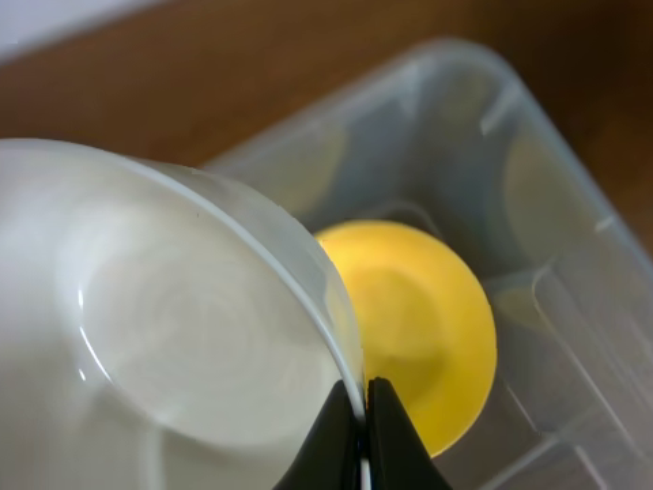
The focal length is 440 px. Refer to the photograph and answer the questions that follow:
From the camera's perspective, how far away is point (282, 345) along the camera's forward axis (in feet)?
0.422

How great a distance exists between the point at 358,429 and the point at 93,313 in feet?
0.319

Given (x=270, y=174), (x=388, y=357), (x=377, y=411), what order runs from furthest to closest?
(x=388, y=357)
(x=270, y=174)
(x=377, y=411)

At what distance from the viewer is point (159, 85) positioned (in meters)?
0.320

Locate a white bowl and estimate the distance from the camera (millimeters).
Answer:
(135,313), 136 millimeters

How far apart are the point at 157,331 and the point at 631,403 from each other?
277mm

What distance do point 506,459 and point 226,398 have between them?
7.81 inches

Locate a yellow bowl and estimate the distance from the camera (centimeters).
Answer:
[421,327], 24.7 centimeters

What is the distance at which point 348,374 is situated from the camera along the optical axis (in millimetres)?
81

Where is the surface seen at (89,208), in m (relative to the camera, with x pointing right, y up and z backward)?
(-0.062, 0.009, -0.122)

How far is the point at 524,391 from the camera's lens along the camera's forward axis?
261 millimetres

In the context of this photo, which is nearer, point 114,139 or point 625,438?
point 625,438

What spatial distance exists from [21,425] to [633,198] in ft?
1.123

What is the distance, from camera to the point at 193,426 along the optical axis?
5.55 inches

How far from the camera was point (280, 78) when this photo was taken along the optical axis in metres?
0.316

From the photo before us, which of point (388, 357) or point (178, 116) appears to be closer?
point (388, 357)

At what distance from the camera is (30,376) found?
0.134m

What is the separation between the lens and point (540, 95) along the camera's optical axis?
30.2 centimetres

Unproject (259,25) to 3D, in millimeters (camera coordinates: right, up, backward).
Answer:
(-48, 160, -327)

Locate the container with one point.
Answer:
[584, 232]
